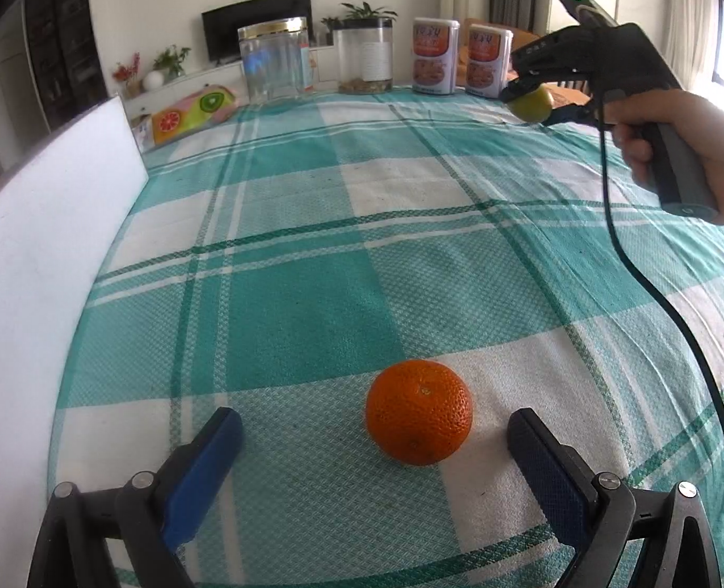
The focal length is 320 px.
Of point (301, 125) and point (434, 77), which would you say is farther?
point (434, 77)

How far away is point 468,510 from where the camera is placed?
0.279 ft

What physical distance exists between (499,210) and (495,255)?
0.05 m

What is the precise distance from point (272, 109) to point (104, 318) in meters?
0.33

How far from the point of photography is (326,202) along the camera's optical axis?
201 mm

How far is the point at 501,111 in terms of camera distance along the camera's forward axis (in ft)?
1.16

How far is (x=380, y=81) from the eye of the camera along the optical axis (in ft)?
1.26

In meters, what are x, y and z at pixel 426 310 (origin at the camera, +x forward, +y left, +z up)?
(0.140, -0.028, -0.007)

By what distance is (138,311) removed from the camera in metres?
0.15

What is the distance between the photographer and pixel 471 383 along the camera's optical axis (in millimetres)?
116

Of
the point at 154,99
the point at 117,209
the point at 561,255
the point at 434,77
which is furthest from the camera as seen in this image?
the point at 154,99

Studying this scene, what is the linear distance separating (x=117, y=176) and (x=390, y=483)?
0.29 metres

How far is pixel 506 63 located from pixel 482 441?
50.1 centimetres

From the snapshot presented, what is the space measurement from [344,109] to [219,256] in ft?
0.86

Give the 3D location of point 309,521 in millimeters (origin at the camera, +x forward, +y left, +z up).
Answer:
(86, 18, -74)

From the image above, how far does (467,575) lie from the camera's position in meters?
0.07

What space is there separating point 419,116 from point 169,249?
0.28 metres

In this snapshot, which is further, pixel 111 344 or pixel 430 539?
pixel 111 344

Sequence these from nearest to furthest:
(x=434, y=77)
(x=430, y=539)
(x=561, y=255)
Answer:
(x=430, y=539), (x=561, y=255), (x=434, y=77)

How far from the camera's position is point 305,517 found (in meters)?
0.09

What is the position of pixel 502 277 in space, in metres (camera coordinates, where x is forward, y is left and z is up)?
(0.153, -0.070, 0.009)

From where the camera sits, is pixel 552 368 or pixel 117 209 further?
pixel 117 209

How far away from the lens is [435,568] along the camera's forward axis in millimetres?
73
